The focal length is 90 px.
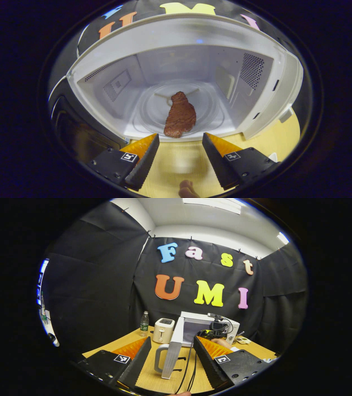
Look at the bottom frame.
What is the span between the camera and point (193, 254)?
1.00 m

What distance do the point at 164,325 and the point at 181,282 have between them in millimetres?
582

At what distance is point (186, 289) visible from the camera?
94.2 cm

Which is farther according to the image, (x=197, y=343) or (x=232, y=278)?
(x=232, y=278)

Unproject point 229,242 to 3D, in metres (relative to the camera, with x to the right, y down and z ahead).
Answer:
(0.895, -1.022, 1.022)

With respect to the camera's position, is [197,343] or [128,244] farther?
[128,244]

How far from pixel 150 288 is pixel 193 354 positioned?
78.9 cm

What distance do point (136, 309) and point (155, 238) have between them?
1123mm

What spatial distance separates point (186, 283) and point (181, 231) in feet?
3.33

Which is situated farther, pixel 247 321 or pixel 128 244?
pixel 247 321

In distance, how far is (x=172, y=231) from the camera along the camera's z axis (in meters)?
1.05

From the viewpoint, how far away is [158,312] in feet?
2.93

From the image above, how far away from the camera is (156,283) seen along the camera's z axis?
94.1cm

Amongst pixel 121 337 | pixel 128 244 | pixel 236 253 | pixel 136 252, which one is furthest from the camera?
pixel 236 253

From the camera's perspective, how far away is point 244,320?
834 millimetres

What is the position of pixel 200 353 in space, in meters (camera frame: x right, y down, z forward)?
(0.037, 0.096, 0.107)

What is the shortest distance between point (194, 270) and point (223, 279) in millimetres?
372

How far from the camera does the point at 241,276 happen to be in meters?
0.90

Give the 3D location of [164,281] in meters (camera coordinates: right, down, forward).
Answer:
(-0.128, -0.189, 0.945)

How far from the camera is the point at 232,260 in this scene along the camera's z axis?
0.96 m

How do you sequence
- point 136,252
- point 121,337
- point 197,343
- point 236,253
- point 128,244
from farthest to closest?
point 236,253 → point 136,252 → point 128,244 → point 121,337 → point 197,343

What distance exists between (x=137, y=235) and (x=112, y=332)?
4.157 feet

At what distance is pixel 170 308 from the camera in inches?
35.60
